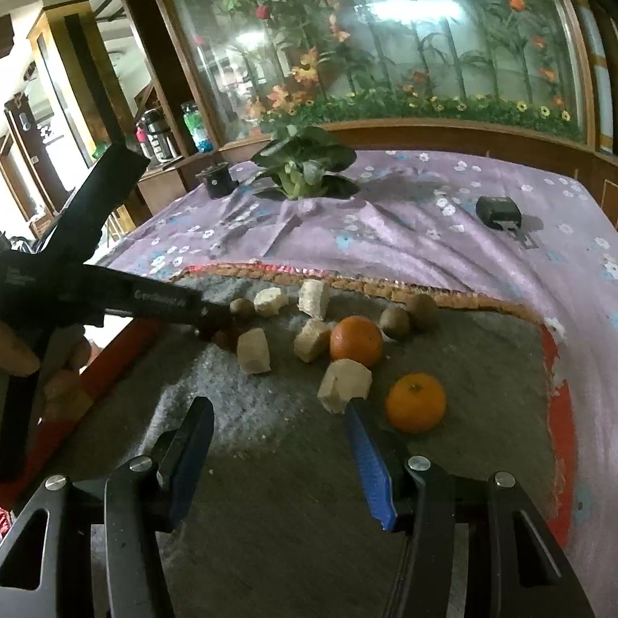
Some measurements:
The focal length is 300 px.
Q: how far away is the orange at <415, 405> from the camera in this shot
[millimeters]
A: 138 millimeters, roughly.
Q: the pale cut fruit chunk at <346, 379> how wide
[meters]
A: About 0.027 meters.
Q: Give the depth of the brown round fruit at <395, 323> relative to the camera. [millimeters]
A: The depth is 188 millimeters.
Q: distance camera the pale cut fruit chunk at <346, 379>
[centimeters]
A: 16.3 centimeters.
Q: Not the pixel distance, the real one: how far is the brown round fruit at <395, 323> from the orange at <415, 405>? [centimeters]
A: roughly 6.5 centimeters
